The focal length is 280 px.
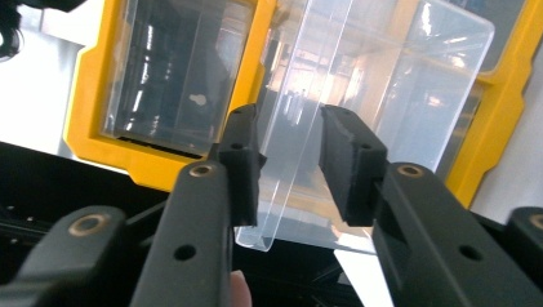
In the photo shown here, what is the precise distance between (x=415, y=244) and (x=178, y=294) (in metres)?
0.05

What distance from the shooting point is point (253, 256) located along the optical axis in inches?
52.81

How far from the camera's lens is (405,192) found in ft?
0.23

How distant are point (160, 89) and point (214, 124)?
4.5 centimetres

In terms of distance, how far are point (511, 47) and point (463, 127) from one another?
0.214 feet

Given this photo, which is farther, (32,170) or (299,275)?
(299,275)

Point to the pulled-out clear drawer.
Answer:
[359,108]

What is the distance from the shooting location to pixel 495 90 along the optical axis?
211 mm

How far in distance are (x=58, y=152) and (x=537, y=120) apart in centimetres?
141.4

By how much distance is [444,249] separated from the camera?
55 millimetres

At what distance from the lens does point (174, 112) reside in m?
0.20

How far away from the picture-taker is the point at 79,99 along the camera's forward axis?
17.9 cm

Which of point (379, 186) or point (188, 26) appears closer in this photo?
point (379, 186)

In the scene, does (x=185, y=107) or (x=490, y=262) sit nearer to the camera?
(x=490, y=262)

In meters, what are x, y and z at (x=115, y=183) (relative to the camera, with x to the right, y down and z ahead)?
(-0.643, 0.125, 1.149)

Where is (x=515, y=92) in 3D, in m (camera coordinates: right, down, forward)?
(0.182, -0.046, 0.208)

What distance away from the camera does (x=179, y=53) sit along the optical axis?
196 millimetres

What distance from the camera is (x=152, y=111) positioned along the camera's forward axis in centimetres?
20.1
